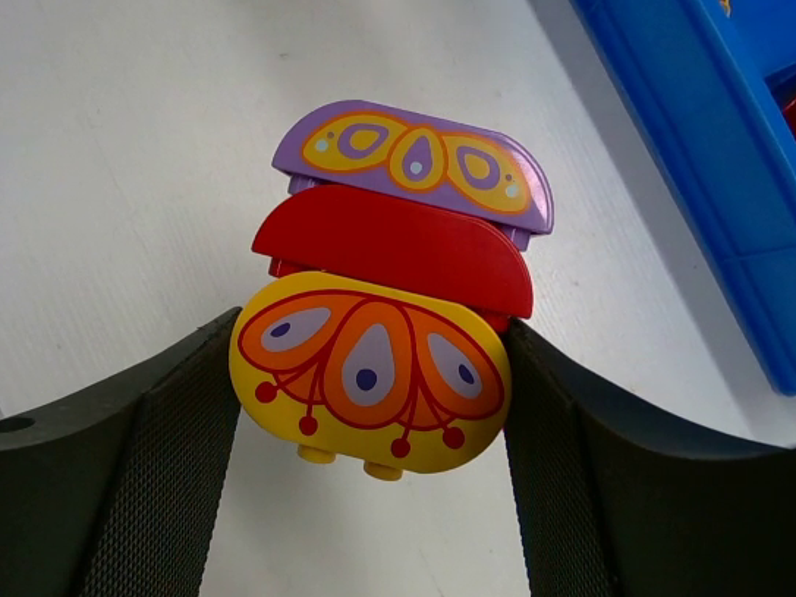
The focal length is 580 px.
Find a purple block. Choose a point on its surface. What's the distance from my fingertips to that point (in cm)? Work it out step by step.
Where the fingertips would meet: at (371, 324), depth ≈ 14.9 cm
Purple block: at (411, 156), depth ≈ 12.3 cm
Forward = object depth − fingertip depth = 12.3 − 14.9 = -2.6 cm
Right of the fingertips ≈ 1.0 cm
Down from the fingertips ≈ -3.9 cm
Straight-line distance = √(forward² + right² + down²) = √((-2.6)² + 1.0² + (-3.9)²) = 4.8 cm
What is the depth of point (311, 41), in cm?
31.9
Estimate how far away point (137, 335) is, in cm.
28.9
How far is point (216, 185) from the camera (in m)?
0.303
